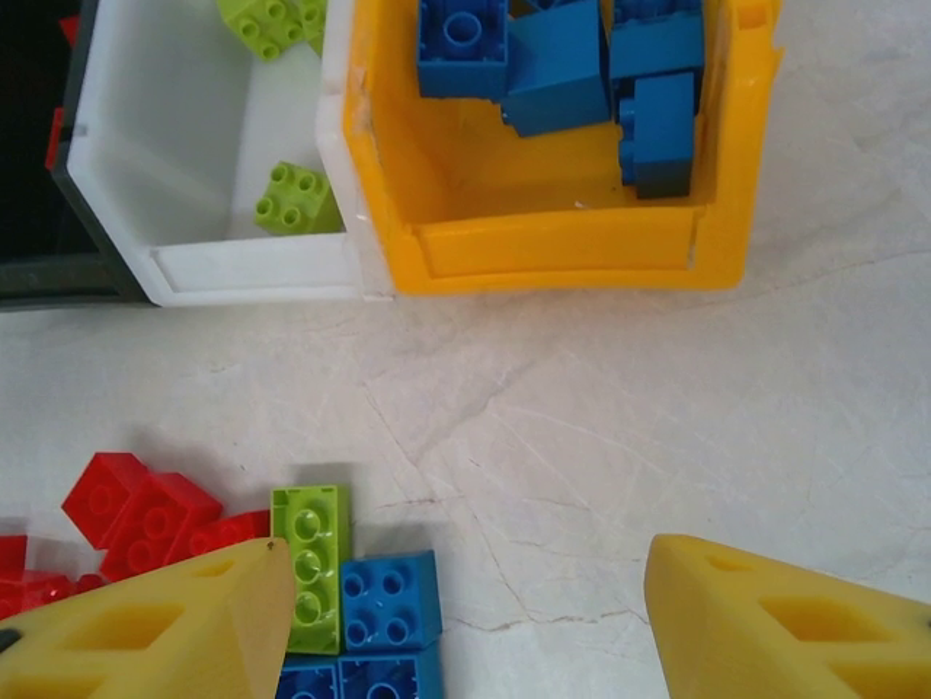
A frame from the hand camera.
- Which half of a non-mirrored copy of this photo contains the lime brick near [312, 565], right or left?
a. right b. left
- b. left
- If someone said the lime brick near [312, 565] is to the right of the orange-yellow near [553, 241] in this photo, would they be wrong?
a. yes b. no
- a. yes
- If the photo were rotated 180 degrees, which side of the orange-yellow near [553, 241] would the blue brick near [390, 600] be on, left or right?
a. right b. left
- a. right
